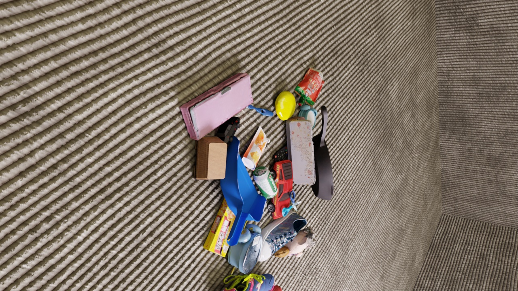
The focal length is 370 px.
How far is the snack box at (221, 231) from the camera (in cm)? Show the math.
Edge pixels: (225, 200), (204, 248)
Real size ≈ 14.6 cm
Apparent size = sqrt((225 - 204)^2 + (248 - 200)^2) = 52 px
Depth = focal length * real size / apparent size = 370 * 14.6 / 52 = 103.9 cm
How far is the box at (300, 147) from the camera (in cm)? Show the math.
Edge pixels: (298, 117), (303, 185)
Real size ≈ 22.5 cm
Apparent size = sqrt((303 - 298)^2 + (185 - 117)^2) = 68 px
Depth = focal length * real size / apparent size = 370 * 22.5 / 68 = 122.4 cm
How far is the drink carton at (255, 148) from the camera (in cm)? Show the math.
Edge pixels: (264, 131), (245, 166)
Real size ≈ 11.7 cm
Apparent size = sqrt((264 - 245)^2 + (166 - 131)^2) = 40 px
Depth = focal length * real size / apparent size = 370 * 11.7 / 40 = 108.2 cm
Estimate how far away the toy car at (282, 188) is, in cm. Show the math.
Edge pixels: (285, 159), (278, 218)
Real size ≈ 19.0 cm
Apparent size = sqrt((285 - 278)^2 + (218 - 159)^2) = 59 px
Depth = focal length * real size / apparent size = 370 * 19.0 / 59 = 119.2 cm
